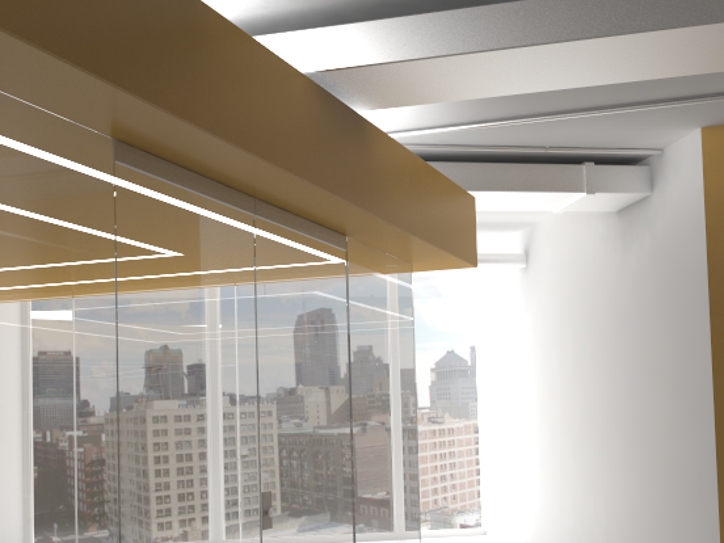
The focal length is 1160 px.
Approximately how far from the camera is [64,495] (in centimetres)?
556

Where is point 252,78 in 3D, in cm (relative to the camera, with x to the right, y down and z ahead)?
(-62, -110, 679)

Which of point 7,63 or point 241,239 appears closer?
point 7,63

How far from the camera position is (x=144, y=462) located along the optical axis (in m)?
6.29

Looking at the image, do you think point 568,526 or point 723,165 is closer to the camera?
point 723,165

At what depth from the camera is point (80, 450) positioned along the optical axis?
18.8ft

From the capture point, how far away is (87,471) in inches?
227

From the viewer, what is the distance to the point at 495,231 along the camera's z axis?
16.6 m

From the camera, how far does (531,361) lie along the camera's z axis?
16.1 metres

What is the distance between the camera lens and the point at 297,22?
26.6ft

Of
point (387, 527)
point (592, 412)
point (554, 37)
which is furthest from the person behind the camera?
point (592, 412)

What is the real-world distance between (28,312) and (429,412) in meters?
13.5

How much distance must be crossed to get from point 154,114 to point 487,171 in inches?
256

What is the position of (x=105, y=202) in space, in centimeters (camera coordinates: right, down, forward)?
(-133, -35, 613)

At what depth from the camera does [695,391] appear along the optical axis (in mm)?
11129

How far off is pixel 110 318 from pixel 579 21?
3.33m

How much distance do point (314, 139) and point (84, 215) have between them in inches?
81.6

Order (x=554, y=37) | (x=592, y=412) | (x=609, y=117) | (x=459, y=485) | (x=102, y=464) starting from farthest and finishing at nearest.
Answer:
(x=459, y=485) → (x=592, y=412) → (x=609, y=117) → (x=554, y=37) → (x=102, y=464)

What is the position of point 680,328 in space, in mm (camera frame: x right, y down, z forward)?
(3172, 567, 11495)

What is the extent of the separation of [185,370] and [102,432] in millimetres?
956

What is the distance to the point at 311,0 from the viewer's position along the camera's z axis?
25.3 ft

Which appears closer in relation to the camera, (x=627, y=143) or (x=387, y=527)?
(x=387, y=527)

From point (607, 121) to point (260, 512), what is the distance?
17.4ft
